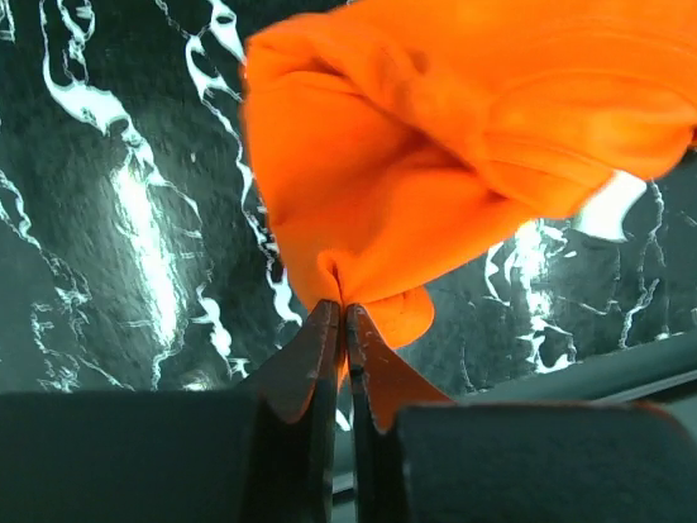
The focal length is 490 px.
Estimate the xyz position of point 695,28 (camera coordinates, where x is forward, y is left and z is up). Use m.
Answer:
(0.211, -0.152, 0.102)

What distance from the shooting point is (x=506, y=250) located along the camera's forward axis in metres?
0.25

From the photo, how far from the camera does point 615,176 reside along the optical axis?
0.664ft

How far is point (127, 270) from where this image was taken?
214mm

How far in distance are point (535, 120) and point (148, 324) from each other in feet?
0.61

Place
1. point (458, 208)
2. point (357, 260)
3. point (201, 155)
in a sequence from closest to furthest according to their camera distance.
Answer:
point (357, 260)
point (458, 208)
point (201, 155)

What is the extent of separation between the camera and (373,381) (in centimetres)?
8.5

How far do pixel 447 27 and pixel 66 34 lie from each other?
0.15m

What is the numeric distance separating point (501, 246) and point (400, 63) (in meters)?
0.11

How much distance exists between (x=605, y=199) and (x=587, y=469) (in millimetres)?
202

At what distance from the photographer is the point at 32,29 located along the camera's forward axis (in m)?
0.19

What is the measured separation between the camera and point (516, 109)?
19.2cm

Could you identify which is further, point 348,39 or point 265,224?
point 265,224

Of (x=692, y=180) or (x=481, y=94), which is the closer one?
(x=481, y=94)

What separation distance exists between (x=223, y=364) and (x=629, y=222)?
221 millimetres

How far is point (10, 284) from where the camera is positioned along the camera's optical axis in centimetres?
20.6

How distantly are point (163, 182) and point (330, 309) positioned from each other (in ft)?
0.37

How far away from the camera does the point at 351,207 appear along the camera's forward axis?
0.608 ft

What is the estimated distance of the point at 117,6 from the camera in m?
0.19

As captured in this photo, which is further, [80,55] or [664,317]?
[664,317]

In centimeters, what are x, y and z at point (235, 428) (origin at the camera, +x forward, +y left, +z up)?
(4.4, 1.0, -1.5)

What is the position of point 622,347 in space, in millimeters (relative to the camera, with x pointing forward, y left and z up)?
(278, -156, -49)

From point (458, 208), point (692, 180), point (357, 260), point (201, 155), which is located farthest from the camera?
point (692, 180)
